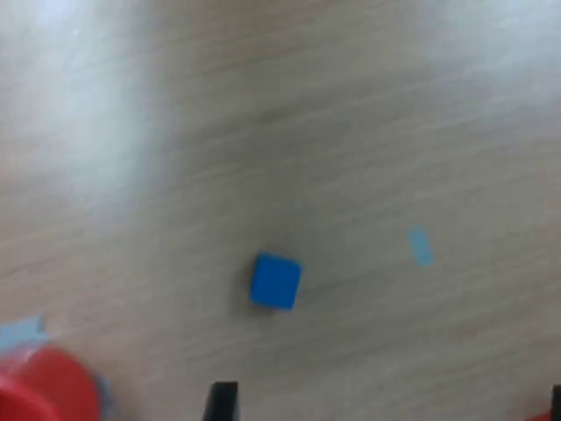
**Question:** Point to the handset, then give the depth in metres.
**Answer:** Handset not visible.

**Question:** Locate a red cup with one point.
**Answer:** (39, 386)

